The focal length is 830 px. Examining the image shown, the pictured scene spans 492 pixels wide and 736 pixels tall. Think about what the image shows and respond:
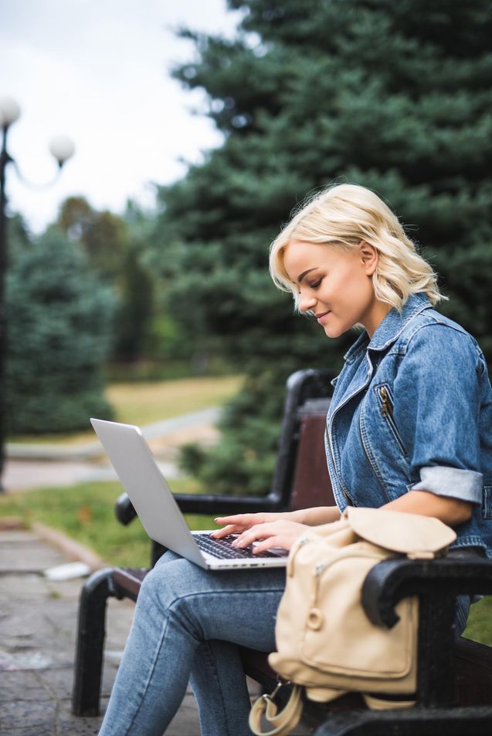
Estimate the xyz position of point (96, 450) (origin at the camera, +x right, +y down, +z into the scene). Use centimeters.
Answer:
(-286, 157, 1578)

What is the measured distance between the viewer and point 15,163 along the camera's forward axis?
974 cm

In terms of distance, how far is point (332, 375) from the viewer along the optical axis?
3.61 meters

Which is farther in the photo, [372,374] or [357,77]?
[357,77]

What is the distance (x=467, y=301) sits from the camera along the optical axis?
6844mm

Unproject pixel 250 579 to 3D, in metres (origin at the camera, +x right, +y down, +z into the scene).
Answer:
(0.01, 0.47, 1.84)

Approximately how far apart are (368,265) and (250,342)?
5.44m

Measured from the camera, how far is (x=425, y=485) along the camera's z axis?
1.66 m

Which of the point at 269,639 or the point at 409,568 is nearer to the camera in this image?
the point at 409,568

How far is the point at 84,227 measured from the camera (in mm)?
54380

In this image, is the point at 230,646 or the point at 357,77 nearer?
the point at 230,646

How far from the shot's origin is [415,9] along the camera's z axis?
704 centimetres

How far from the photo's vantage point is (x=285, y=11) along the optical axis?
758 cm

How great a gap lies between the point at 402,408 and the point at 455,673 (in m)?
0.54

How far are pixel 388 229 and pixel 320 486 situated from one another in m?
1.42

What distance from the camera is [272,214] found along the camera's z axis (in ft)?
23.6

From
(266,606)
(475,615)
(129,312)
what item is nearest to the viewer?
(266,606)

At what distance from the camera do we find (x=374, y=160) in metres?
6.87

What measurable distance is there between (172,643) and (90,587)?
1.26 m

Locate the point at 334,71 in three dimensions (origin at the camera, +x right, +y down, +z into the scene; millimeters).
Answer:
(755, -2547, 7078)

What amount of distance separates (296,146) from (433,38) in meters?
1.64

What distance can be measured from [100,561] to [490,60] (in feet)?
16.5

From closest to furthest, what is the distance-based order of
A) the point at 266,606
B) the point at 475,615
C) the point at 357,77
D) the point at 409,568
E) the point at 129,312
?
1. the point at 409,568
2. the point at 266,606
3. the point at 475,615
4. the point at 357,77
5. the point at 129,312
